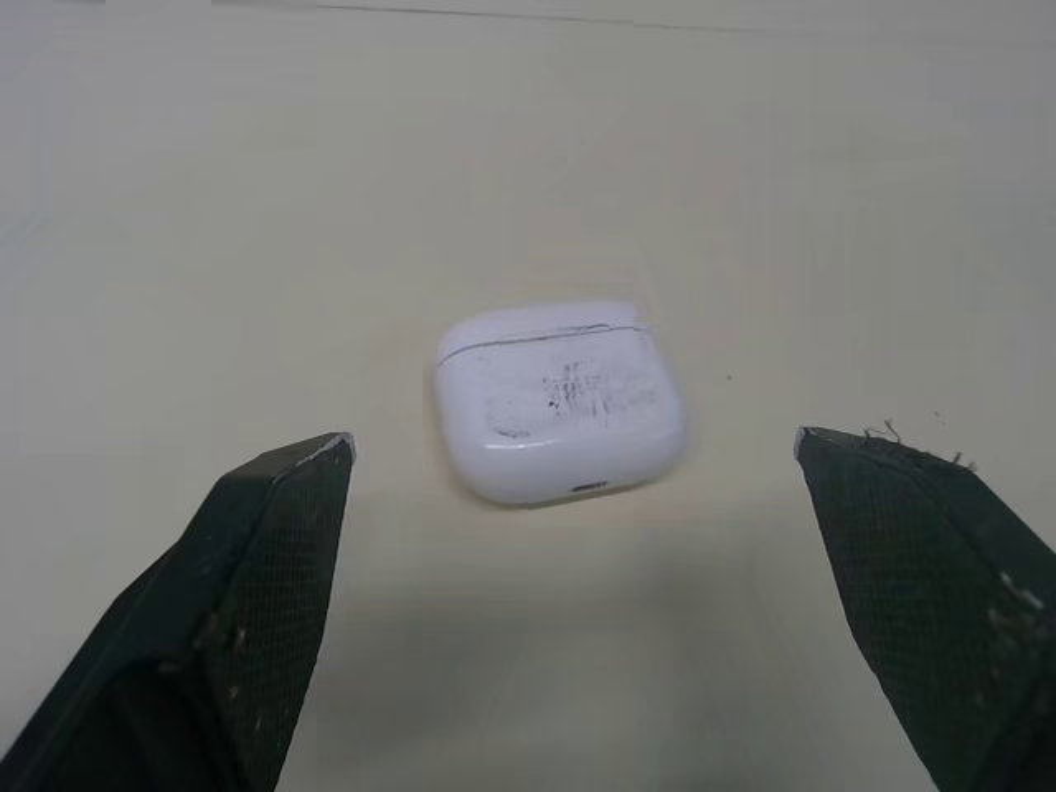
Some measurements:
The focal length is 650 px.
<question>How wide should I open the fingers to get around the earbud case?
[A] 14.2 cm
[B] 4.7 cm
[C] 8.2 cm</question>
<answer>B</answer>
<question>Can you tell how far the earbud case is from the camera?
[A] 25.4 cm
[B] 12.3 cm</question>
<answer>B</answer>
